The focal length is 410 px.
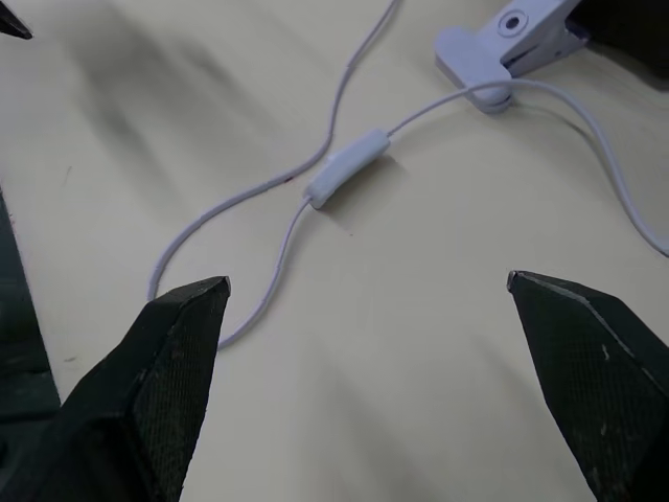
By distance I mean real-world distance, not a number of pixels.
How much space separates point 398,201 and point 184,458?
0.201 metres

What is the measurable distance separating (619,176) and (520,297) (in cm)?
20.5

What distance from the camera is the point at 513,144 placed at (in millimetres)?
264

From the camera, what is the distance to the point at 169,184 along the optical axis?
10.53 inches

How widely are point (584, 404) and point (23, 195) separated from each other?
324 millimetres

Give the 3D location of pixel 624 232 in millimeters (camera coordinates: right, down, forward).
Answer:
(168, -10, 231)

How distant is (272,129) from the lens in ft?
0.932

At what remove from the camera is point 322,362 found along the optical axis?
207 mm

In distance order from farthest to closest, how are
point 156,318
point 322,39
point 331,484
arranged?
point 322,39 > point 331,484 > point 156,318

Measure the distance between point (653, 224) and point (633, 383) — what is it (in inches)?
8.81

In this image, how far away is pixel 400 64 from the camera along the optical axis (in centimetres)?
30.5

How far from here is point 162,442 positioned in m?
0.063

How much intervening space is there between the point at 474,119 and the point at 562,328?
0.227 meters

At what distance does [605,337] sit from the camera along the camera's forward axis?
0.067 m

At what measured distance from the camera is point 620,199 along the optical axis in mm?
242

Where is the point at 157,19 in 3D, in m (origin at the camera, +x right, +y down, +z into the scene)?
(-0.148, -0.199, 0.351)

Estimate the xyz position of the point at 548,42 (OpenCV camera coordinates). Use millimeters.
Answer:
(149, -141, 276)

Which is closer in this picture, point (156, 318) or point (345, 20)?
point (156, 318)

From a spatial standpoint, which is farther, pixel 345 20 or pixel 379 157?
pixel 345 20

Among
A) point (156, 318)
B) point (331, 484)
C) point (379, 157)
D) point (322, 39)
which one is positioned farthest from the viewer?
point (322, 39)

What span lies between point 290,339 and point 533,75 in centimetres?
25.0

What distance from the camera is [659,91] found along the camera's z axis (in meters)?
0.275
